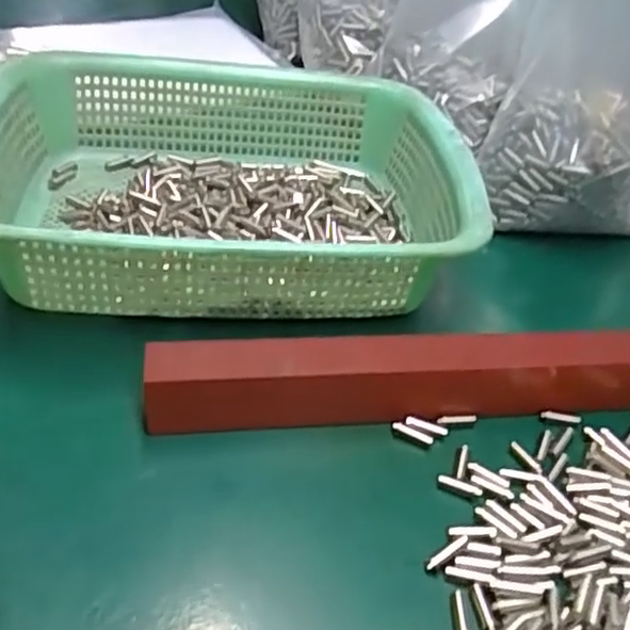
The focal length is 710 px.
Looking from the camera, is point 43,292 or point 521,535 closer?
point 521,535

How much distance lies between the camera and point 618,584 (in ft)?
0.992

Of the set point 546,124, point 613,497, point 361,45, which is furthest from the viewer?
point 361,45

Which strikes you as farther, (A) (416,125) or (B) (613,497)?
(A) (416,125)

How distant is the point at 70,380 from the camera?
0.368m

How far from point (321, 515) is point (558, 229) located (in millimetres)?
296

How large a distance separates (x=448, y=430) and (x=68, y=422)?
0.614 ft

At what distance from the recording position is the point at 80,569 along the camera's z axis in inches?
11.79

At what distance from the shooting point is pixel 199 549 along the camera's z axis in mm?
310

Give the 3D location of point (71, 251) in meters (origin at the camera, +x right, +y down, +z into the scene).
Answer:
(-0.120, -0.032, 0.354)

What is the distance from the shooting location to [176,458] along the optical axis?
1.118 ft

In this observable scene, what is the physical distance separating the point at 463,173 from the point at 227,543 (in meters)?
0.249

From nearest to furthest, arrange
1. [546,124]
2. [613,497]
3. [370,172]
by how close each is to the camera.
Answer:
[613,497] → [546,124] → [370,172]

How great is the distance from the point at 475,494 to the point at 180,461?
5.52 inches

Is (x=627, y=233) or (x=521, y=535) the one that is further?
(x=627, y=233)

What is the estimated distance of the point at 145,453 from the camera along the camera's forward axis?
343 millimetres

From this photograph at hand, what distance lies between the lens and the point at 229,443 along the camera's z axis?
34.9 cm

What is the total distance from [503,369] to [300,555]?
13.5cm

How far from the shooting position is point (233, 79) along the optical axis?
503 mm

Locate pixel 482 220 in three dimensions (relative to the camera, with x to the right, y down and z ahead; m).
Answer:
(0.095, -0.054, 0.392)

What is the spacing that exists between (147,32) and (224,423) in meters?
0.460

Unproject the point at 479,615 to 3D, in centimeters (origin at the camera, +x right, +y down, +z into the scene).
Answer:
(6.7, 12.2, 28.7)

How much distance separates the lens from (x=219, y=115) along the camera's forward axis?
0.518m
